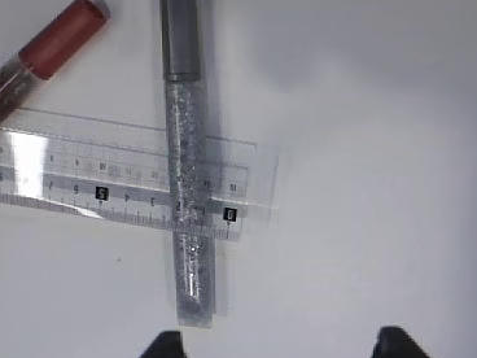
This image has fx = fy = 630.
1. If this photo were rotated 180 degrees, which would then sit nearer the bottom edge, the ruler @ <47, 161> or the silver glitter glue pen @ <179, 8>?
The silver glitter glue pen.
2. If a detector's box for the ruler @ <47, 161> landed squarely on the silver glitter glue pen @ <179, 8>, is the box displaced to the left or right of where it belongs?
Right.
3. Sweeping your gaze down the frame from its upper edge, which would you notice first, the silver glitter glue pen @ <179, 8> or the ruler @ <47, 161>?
The silver glitter glue pen.
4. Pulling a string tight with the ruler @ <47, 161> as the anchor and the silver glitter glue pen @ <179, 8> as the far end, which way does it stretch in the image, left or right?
Right.
